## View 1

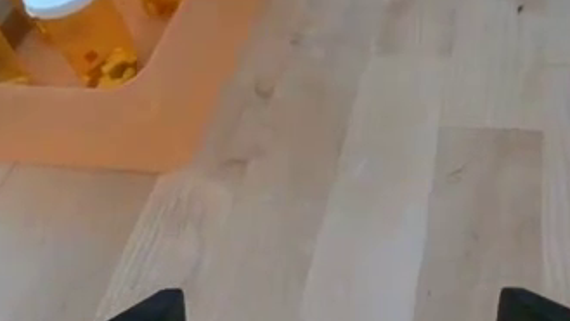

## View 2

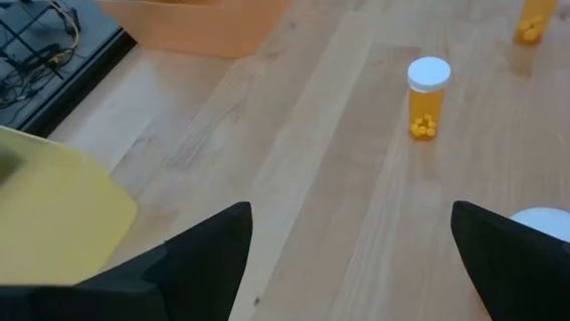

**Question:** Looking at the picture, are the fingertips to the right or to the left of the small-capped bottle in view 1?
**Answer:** right

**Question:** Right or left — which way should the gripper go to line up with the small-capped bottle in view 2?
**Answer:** right

